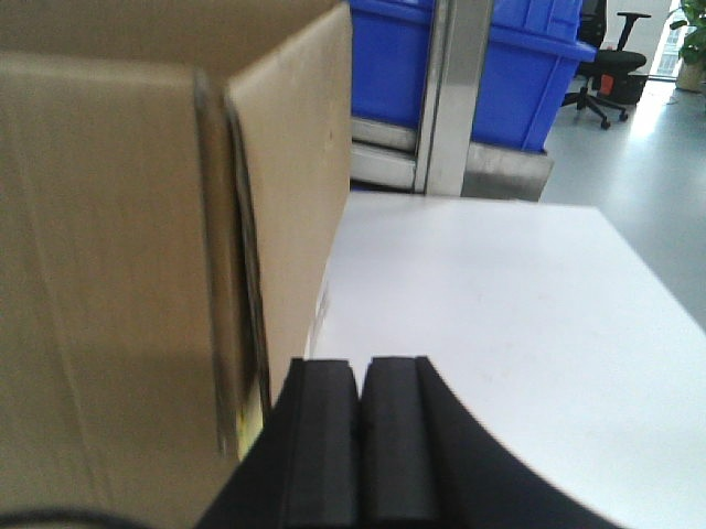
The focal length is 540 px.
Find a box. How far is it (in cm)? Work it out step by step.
Position in the image: (531, 68)
Edge pixels: (521, 148), (543, 38)
Size in the image = sqrt((543 - 521)^2 + (148 - 38)^2) = 112 px
Physical size ≈ 15.1 cm
Depth = focal length * physical size / size in the image = 540 * 15.1 / 112 = 72.8 cm
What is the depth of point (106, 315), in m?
0.165
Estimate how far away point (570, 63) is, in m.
0.724
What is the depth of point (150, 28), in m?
0.387
